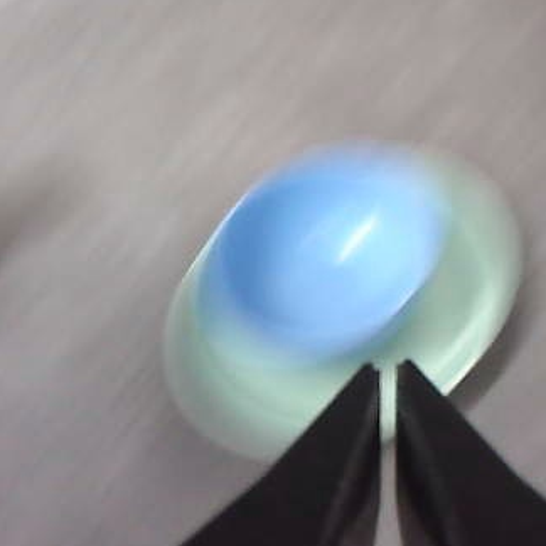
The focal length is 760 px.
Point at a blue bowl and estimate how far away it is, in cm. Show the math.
Position in the image: (324, 253)
Edge pixels: (256, 185), (405, 304)
Apparent span = √((405 − 256)² + (304 − 185)²) = 191 px
Real span ≈ 11.9 cm
Distance = focal length × real span ÷ apparent span = 760 × 11.9 ÷ 191 = 47.4 cm
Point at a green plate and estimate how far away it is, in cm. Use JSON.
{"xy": [248, 400], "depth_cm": 43.8}
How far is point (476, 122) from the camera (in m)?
0.577
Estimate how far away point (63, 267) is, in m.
0.529
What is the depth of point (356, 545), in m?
0.093
